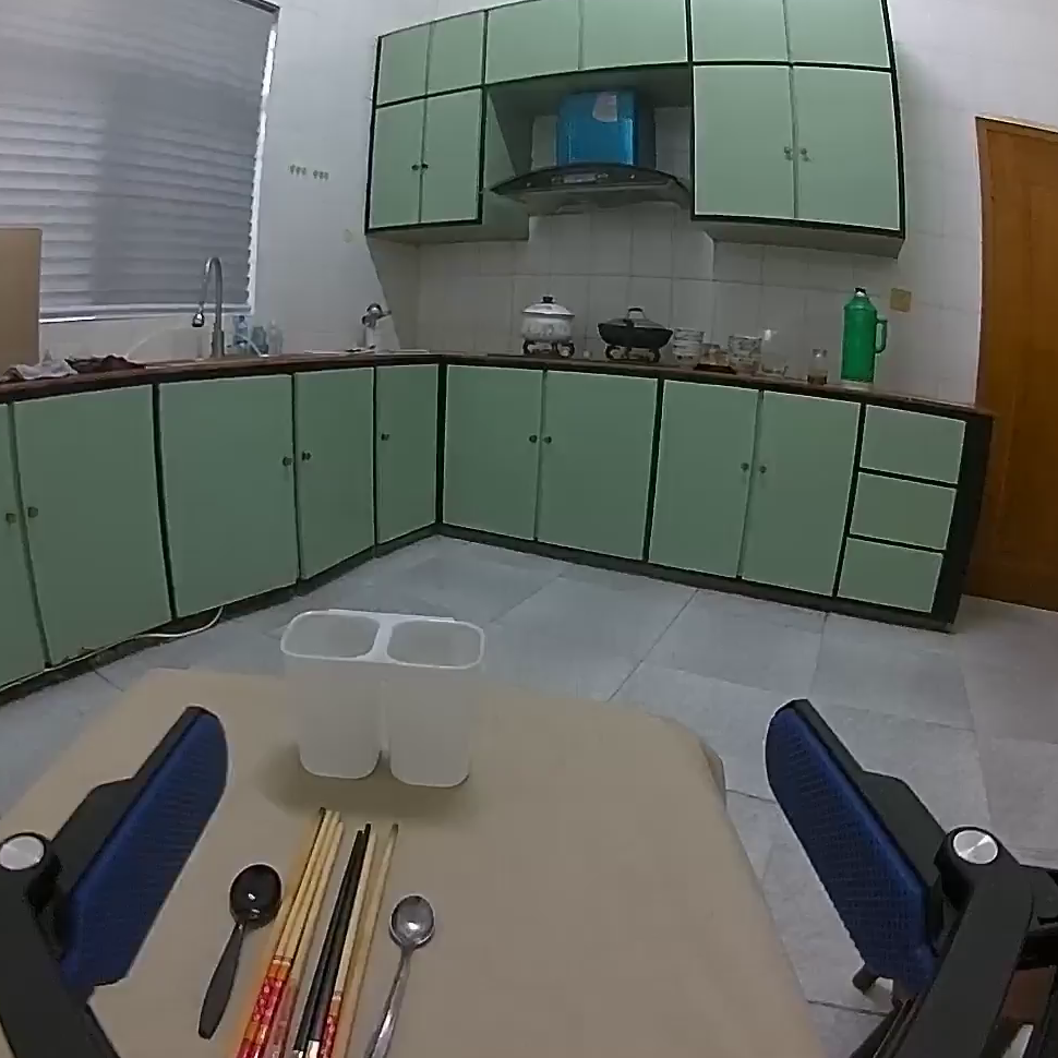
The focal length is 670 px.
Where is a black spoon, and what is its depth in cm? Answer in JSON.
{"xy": [256, 888], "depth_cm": 36.8}
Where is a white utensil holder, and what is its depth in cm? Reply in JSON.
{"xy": [377, 681], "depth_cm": 47.6}
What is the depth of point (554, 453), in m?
2.604
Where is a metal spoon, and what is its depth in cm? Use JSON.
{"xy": [415, 917], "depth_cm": 36.5}
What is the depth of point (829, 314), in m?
2.425
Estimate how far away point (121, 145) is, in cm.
178.6
